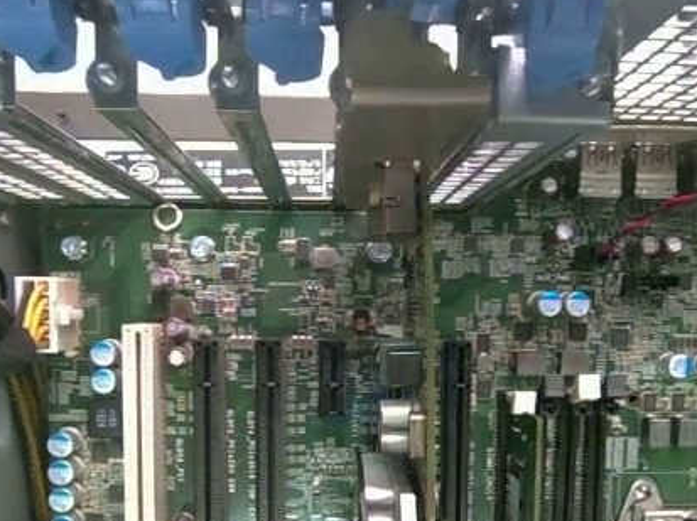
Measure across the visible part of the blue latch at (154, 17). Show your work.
Actual size ≈ 1.2 cm
Opposite edges: (120, 23), (200, 9)
Apparent size = √((200 − 120)² + (23 − 9)²) = 81 px
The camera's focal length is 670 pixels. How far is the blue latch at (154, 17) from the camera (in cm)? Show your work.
Distance = focal length × actual size / apparent size = 670 × 1.2 / 81 = 9.9 cm
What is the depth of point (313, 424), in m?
0.23
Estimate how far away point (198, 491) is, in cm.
22.4
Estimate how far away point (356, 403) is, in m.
0.23
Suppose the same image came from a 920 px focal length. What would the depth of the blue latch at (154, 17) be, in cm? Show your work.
Distance = focal length × actual size / apparent size = 920 × 1.2 / 81 = 13.6 cm
